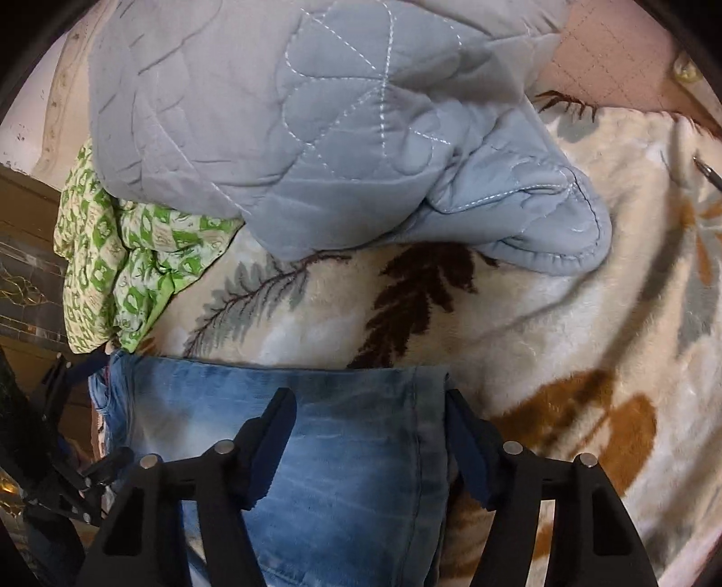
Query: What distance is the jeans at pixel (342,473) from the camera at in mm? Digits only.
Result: 131
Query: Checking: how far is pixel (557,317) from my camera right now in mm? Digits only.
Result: 105
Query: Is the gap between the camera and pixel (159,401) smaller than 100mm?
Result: No.
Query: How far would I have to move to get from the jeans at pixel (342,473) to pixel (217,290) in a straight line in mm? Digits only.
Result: 195
